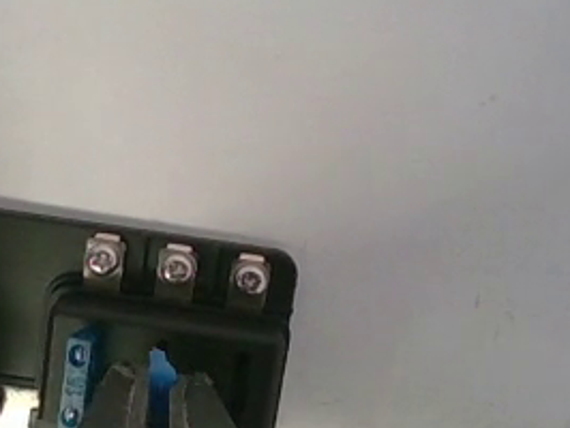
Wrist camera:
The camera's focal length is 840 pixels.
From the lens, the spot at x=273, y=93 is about 7.1 inches away.
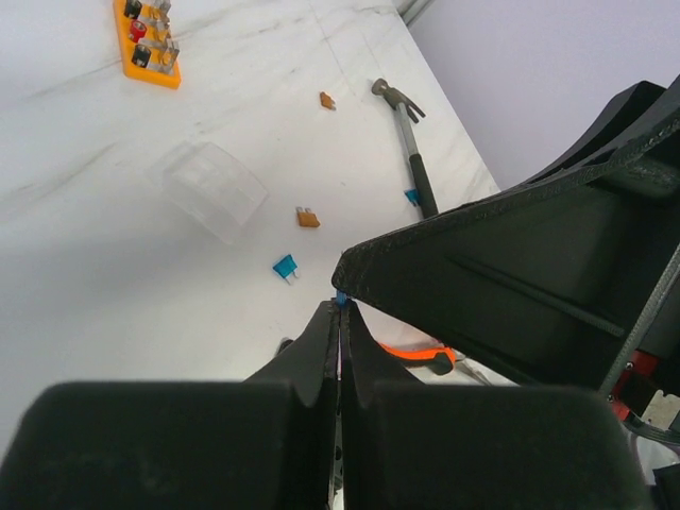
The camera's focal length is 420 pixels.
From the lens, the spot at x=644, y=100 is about 5.3 inches away.
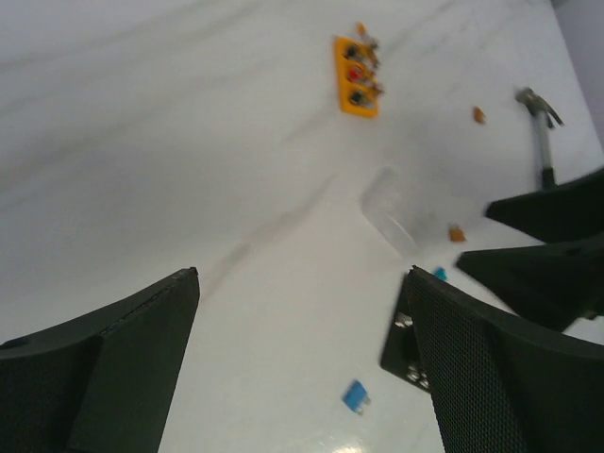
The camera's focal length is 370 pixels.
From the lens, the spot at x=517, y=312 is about 10.4 inches away.
